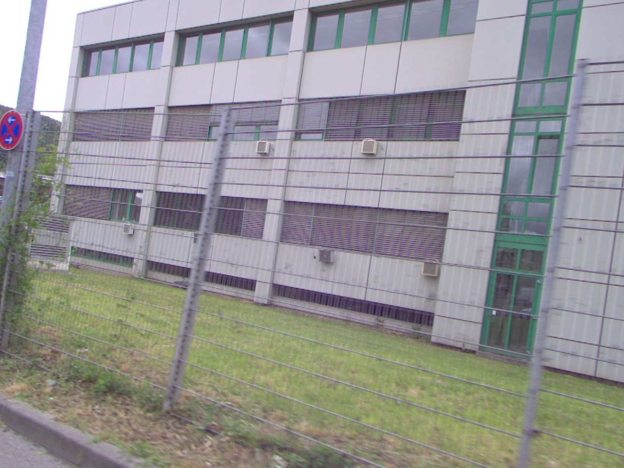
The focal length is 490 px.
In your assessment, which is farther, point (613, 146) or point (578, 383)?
point (578, 383)

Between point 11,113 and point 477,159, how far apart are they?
16.0ft

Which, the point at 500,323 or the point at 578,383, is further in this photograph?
the point at 500,323

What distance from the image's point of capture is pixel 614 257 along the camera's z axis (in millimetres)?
13598

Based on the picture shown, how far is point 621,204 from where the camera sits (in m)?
13.7

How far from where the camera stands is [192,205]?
75.2 ft

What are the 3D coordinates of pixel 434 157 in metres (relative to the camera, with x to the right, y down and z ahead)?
(0.71, -0.42, 2.90)

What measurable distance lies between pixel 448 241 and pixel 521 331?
669 cm

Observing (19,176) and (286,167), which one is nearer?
(19,176)

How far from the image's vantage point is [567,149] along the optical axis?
8.30 feet

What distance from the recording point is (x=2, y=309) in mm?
4861

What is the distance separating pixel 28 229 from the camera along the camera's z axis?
15.7 feet

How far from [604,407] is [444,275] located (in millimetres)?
8784

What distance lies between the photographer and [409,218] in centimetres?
1748

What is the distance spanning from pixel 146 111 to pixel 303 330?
23.8 feet

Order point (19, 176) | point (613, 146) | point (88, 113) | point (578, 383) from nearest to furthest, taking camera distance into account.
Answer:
point (613, 146) < point (88, 113) < point (19, 176) < point (578, 383)

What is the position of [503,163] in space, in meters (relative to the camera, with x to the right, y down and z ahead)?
(1.04, -0.36, 2.72)

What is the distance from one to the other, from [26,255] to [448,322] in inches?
514

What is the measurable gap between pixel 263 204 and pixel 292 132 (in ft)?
56.0

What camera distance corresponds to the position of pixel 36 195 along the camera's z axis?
4839mm

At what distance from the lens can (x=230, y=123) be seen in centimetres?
402

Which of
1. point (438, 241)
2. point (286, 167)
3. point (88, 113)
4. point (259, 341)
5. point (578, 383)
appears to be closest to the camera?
point (88, 113)

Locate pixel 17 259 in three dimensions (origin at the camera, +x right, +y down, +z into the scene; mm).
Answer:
(-3045, 246, 4918)
